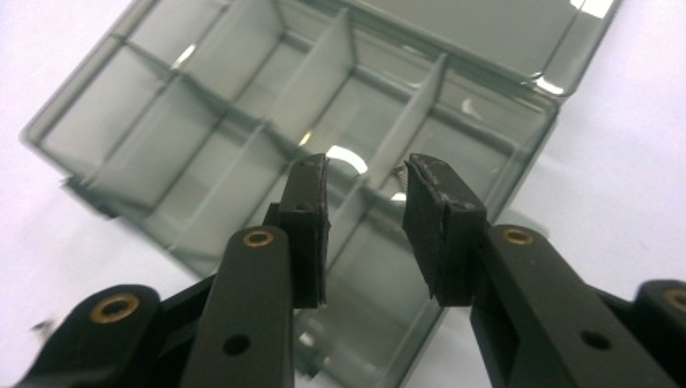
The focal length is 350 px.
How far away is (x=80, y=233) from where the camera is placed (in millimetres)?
190

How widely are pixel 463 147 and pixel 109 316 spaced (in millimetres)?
157

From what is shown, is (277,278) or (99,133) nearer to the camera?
(277,278)

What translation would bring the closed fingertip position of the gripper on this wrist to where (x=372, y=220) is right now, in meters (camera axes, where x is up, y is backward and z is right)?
(-0.006, -0.057, 0.006)

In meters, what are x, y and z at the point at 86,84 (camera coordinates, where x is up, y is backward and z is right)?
(0.053, -0.171, -0.126)

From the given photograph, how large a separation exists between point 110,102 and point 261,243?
0.549 feet

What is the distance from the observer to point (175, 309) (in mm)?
67

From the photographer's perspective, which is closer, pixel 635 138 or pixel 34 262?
pixel 635 138

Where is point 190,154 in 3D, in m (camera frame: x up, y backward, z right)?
(0.021, -0.187, -0.081)

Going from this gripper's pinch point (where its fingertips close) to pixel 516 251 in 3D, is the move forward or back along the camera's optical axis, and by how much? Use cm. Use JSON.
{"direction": "back", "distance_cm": 4.3}

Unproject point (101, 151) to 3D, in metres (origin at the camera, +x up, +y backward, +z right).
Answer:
(0.024, -0.195, -0.135)

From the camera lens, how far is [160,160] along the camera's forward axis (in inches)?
6.81

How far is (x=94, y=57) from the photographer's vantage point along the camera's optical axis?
0.561ft

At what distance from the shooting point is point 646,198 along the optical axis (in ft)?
0.515

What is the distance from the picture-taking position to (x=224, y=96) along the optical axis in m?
0.188

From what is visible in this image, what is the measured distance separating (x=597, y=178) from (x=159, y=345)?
0.184m

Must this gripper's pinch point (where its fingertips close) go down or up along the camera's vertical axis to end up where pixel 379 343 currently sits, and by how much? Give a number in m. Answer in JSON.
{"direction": "down", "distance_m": 0.060}

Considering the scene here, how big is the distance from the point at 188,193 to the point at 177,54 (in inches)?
3.52

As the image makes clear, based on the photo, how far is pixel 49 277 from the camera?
0.612 feet

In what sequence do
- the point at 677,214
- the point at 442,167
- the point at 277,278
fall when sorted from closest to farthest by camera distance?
the point at 277,278, the point at 442,167, the point at 677,214

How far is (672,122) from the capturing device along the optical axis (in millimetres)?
163

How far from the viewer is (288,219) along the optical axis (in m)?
0.077

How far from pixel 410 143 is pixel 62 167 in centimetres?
16.5

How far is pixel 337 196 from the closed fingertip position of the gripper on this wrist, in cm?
6.4

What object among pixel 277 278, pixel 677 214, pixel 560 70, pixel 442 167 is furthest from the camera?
pixel 560 70

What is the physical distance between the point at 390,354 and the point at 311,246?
10.0 cm

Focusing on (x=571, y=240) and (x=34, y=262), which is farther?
(x=34, y=262)
